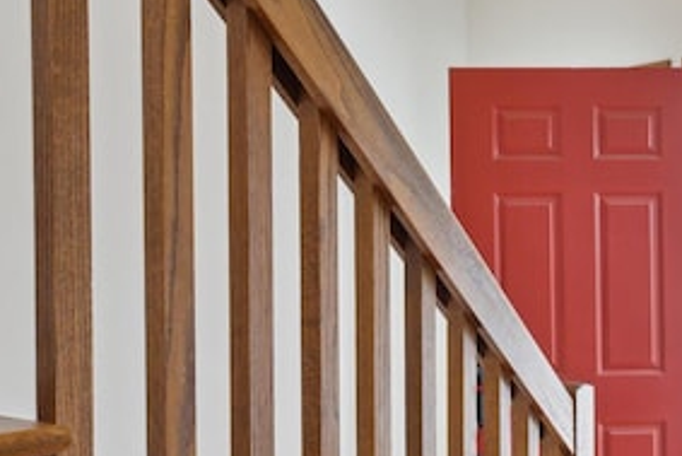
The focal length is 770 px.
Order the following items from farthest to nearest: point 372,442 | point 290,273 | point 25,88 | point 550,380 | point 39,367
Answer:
1. point 290,273
2. point 25,88
3. point 550,380
4. point 372,442
5. point 39,367

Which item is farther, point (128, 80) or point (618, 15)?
point (618, 15)

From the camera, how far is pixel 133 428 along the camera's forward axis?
201cm

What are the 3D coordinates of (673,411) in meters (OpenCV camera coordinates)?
(1.18, 0.65, 2.56)

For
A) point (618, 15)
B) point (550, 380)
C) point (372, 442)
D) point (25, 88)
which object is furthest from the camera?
point (618, 15)

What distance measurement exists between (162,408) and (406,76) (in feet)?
7.81

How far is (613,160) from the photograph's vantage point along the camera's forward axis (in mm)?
2690

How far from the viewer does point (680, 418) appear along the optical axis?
8.36ft

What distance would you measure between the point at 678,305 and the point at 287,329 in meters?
1.37

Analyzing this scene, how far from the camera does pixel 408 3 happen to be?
3106mm

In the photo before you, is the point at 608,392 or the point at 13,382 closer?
the point at 13,382

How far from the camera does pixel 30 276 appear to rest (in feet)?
6.03

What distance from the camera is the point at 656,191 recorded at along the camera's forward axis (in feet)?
8.69

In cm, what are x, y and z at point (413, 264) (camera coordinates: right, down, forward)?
(12, 6, 119)

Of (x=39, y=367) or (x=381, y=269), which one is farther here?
(x=381, y=269)

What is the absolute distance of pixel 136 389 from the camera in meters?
2.01

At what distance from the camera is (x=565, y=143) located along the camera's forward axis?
2.73m

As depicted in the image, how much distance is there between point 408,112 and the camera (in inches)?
121

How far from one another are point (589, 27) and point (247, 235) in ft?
8.10

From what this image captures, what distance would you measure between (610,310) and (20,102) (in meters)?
1.89

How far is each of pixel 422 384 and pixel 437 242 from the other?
225 millimetres

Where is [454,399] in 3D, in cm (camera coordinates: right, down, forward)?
(19, 29, 126)

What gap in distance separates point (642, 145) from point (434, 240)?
178cm
